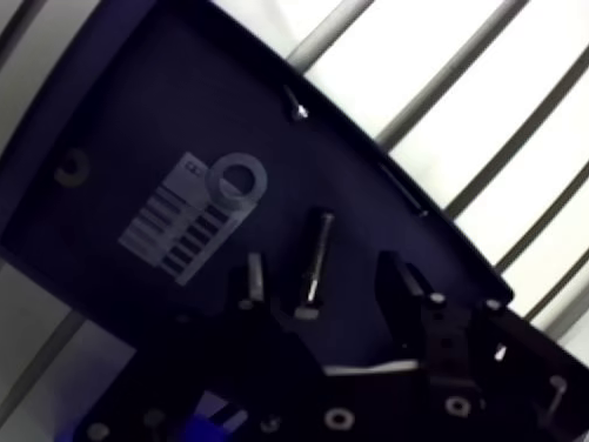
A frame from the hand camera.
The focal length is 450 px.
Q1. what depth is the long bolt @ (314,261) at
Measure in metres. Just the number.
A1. 0.187

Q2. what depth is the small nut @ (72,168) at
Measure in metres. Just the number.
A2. 0.165

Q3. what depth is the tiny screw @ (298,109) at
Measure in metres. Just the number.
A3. 0.165

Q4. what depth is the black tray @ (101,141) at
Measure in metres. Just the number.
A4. 0.164

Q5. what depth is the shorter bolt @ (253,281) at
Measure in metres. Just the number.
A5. 0.152

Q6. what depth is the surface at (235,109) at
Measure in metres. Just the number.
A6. 0.167

